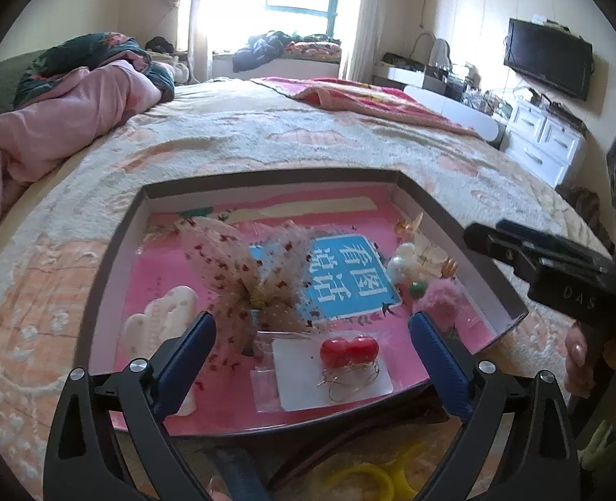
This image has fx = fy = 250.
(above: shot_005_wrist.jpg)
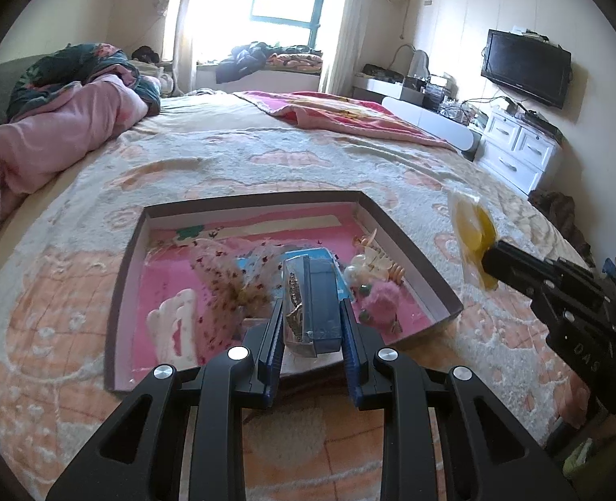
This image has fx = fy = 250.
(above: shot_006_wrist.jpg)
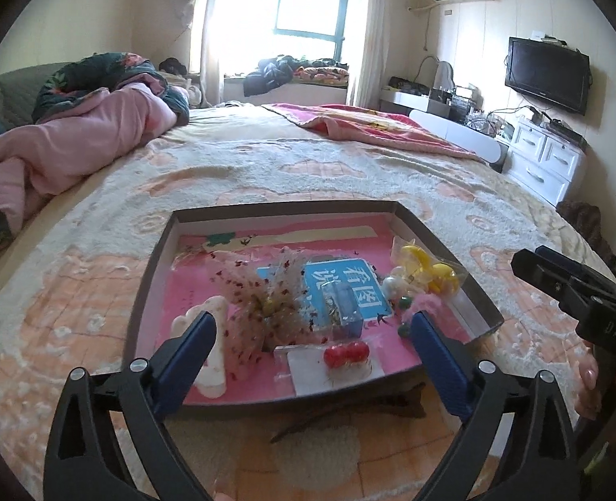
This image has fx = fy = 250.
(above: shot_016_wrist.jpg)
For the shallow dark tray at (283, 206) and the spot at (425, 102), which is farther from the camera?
the spot at (425, 102)
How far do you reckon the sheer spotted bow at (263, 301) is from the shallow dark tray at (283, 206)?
approximately 149 millimeters
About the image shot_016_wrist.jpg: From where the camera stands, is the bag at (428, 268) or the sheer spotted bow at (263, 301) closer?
the sheer spotted bow
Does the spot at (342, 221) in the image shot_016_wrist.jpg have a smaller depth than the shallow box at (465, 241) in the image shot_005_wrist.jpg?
no
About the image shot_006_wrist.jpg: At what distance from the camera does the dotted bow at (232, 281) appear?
approximately 191 millimeters
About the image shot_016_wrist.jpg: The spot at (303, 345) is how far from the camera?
approximately 166 millimeters
